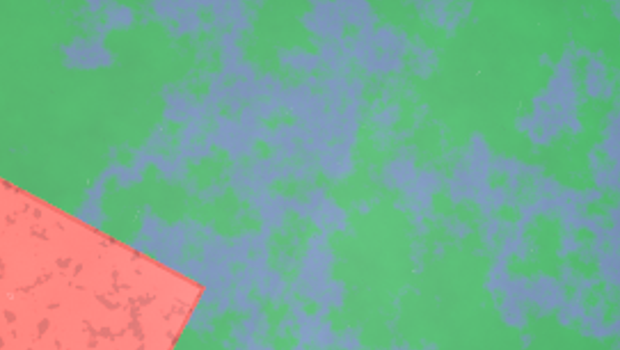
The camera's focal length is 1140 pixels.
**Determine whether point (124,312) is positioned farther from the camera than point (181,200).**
no

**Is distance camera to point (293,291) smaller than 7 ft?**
yes

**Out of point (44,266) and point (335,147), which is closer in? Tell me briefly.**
From the camera's viewpoint, the closer of point (44,266) and point (335,147) is point (44,266).

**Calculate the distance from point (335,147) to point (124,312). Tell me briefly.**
Between point (335,147) and point (124,312), the distance is 2.8 ft.

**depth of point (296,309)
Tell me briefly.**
The range from the camera to point (296,309) is 4.2 ft.

